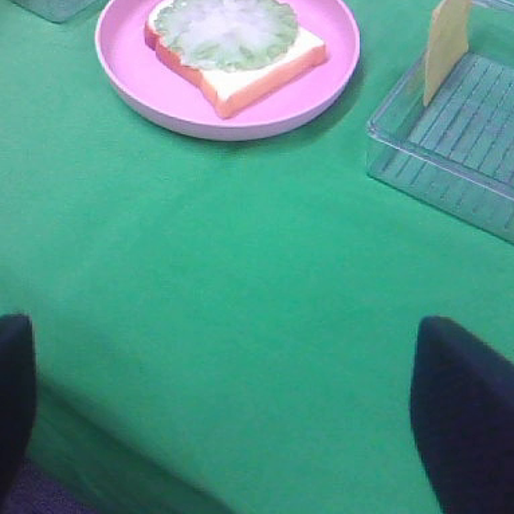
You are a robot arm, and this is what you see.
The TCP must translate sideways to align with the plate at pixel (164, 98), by 3.8 cm to the left.
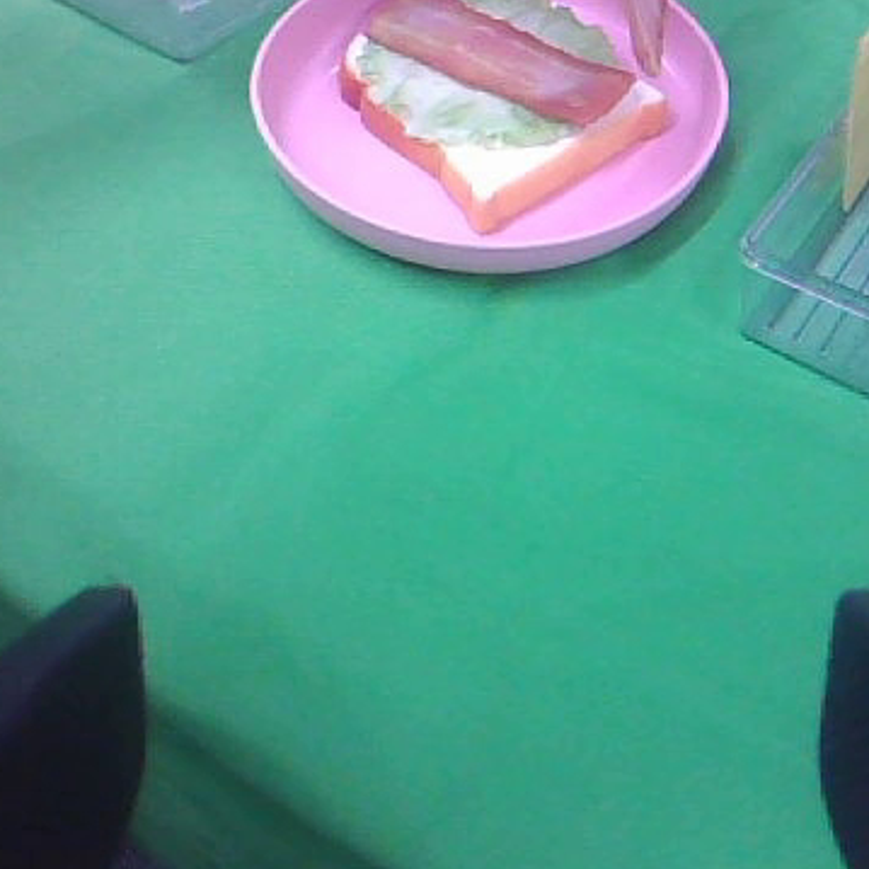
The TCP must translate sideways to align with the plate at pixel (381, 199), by 3.6 cm to the left.
